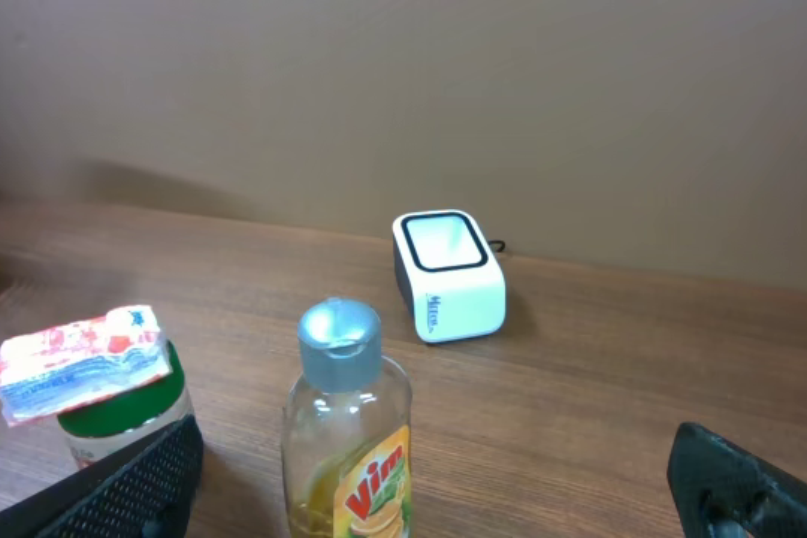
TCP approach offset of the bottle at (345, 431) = 7.0 centimeters.
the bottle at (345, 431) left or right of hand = Left.
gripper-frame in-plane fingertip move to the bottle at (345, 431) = 3.5 centimeters left and 6.2 centimeters down.
